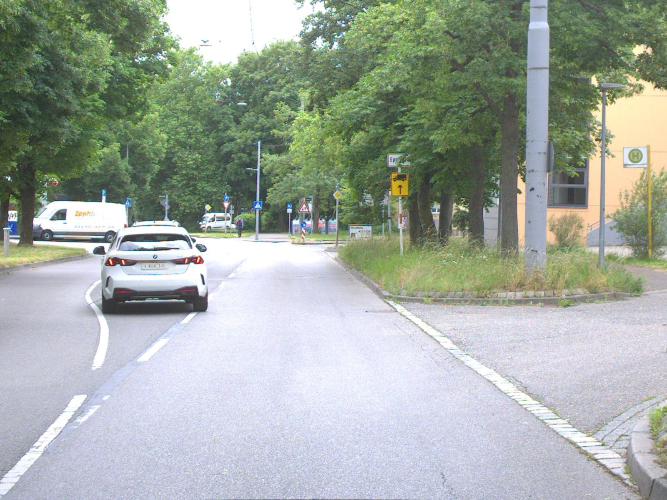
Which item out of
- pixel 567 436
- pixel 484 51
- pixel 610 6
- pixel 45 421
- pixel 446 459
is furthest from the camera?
pixel 484 51

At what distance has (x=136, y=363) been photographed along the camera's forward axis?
1539 centimetres

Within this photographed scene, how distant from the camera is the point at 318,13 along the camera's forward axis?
42617 millimetres

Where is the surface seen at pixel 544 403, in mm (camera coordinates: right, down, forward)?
(1803, 1303, 12271)

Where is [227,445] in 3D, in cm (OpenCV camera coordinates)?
(-74, 136, 996)

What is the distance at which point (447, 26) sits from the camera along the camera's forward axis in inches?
1078

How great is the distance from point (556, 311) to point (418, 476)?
15.3 metres

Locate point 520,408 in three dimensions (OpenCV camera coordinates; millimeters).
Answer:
(1558, 1312, 11931)

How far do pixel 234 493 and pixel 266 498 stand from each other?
209 mm

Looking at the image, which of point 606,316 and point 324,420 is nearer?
point 324,420

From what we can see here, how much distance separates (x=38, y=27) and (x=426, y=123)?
18.1 meters

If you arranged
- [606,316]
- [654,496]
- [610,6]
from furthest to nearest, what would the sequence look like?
[610,6] > [606,316] > [654,496]

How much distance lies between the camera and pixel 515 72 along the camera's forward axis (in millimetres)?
28286

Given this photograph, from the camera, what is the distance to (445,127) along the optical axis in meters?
34.9

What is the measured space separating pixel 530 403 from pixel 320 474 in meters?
3.89

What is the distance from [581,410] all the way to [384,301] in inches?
627

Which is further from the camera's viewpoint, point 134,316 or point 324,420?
point 134,316

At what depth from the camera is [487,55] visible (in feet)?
96.9

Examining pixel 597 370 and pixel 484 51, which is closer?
pixel 597 370

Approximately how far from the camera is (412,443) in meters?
10.1

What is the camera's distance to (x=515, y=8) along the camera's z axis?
1130 inches

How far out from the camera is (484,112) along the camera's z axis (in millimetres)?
32105

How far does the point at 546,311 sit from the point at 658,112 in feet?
160
